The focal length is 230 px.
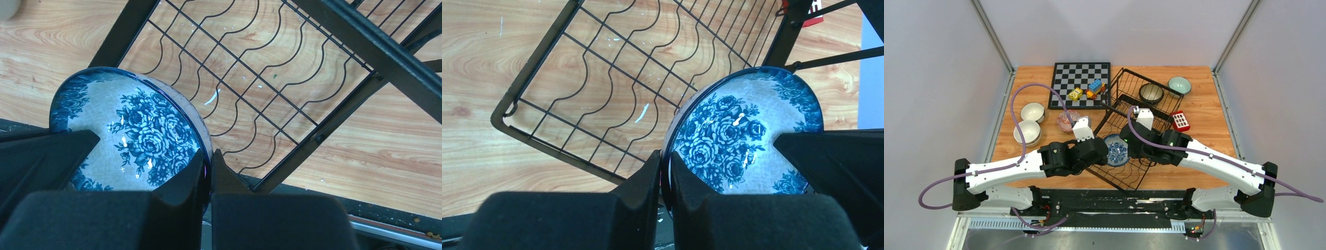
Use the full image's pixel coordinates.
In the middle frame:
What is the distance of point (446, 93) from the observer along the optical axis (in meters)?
0.251

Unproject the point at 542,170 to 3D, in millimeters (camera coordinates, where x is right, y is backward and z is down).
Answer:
(-151, -291, 58)

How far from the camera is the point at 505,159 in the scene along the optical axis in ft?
0.902

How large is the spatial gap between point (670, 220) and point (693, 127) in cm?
24.5

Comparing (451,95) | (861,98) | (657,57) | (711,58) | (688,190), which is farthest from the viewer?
(861,98)

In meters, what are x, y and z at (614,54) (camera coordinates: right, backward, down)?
(-0.063, -0.306, -0.093)

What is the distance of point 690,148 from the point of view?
6.99 inches

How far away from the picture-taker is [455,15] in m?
0.250

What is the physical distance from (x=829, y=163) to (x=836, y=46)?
1.621ft

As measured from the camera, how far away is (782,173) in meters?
0.181

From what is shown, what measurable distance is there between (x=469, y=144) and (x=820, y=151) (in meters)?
0.341

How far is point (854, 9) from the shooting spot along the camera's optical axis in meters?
0.527

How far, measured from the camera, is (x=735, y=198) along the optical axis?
34 millimetres

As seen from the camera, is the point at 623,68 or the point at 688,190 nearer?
the point at 688,190

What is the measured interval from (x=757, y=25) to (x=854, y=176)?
350 millimetres

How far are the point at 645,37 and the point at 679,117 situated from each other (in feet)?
0.758

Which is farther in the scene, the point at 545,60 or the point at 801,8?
the point at 801,8

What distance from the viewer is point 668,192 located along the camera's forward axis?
0.124m

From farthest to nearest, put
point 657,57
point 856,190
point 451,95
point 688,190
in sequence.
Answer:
point 657,57
point 451,95
point 856,190
point 688,190

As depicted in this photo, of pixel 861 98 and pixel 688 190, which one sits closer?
pixel 688 190

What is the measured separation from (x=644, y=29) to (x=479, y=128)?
236 millimetres

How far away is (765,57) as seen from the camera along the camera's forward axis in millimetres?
416

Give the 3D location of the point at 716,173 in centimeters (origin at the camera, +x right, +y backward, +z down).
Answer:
(4.4, -18.9, 3.9)
